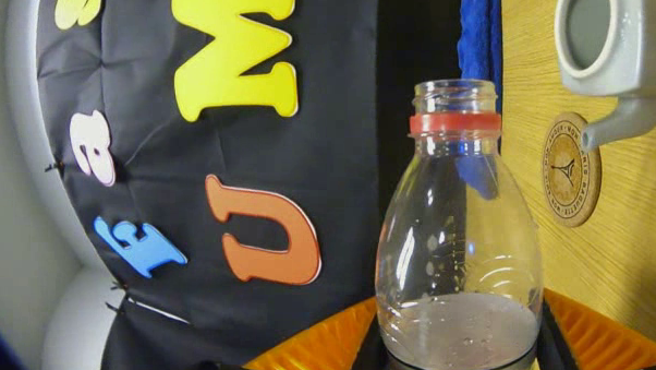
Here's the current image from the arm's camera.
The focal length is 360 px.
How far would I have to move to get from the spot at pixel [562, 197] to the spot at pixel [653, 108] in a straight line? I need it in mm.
About 146 mm.
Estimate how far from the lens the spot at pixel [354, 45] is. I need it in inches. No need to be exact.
About 21 in.
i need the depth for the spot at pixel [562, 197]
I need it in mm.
About 191 mm.
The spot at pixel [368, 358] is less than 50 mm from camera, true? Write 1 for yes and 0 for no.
0
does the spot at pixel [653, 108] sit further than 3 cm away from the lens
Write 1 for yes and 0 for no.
1
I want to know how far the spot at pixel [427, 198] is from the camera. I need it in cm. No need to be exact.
About 9 cm.
